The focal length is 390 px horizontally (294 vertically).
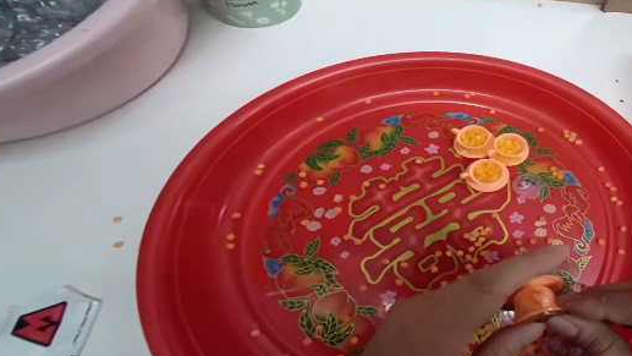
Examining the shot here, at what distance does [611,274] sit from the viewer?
0.278 metres

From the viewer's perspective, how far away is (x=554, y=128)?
0.325 metres

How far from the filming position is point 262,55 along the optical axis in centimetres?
46.4

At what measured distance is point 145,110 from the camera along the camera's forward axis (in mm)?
468

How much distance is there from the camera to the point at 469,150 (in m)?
0.335

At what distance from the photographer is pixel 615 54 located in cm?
33.8

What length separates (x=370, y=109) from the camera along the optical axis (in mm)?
388

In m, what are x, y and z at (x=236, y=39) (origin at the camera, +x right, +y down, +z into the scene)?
(-0.084, -0.200, 0.470)

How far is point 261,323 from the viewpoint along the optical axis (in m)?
0.363

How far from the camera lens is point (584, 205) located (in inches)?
11.90
